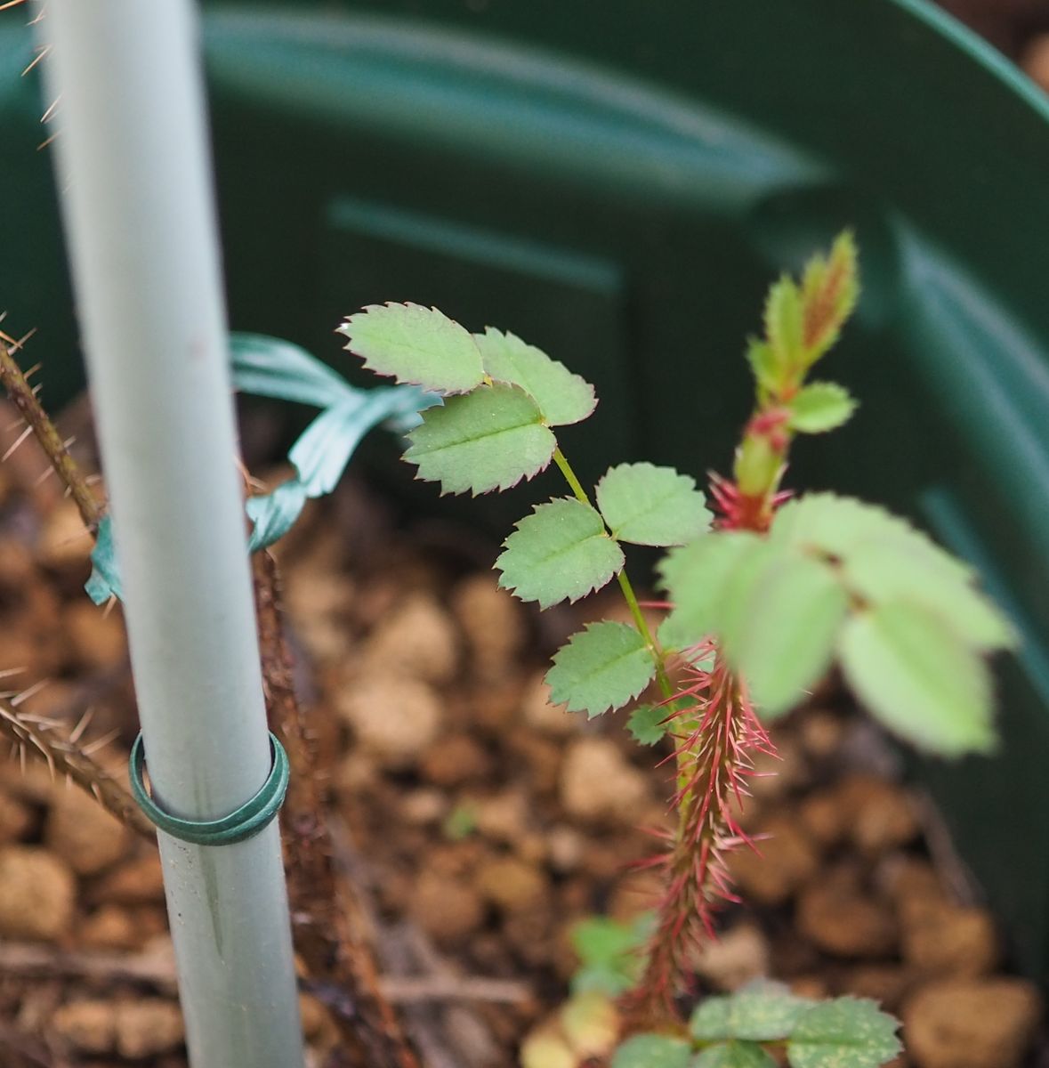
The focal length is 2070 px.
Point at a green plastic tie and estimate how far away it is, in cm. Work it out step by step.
Location: (227, 823)
Edge pixels: (139, 806), (282, 802)
Size in the image = √((282 − 139)² + (806 − 802)²) = 143 px
Real size ≈ 1.3 cm
Distance = focal length × real size / size in the image = 2070 × 1.3 / 143 = 18.8 cm
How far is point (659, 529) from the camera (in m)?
0.190
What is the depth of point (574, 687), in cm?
19.4
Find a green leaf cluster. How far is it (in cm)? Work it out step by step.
Location: (520, 449)
Edge pixels: (414, 304), (654, 731)
Size in the image = √((654 − 414)² + (731 − 304)²) = 490 px
Real size ≈ 4.5 cm
Distance = focal length × real size / size in the image = 2070 × 4.5 / 490 = 19.0 cm
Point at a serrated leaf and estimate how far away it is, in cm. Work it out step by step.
Location: (855, 532)
Edge pixels: (778, 513), (972, 570)
Size in the image = √((972 − 778)² + (570 − 513)²) = 202 px
Real size ≈ 1.5 cm
Distance = focal length × real size / size in the image = 2070 × 1.5 / 202 = 15.4 cm
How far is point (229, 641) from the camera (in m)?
0.170
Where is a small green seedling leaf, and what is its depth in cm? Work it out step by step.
Location: (782, 628)
Edge pixels: (765, 716), (797, 555)
Size in the image = √((797 − 765)² + (716 − 555)²) = 164 px
Real size ≈ 1.2 cm
Distance = focal length × real size / size in the image = 2070 × 1.2 / 164 = 15.1 cm
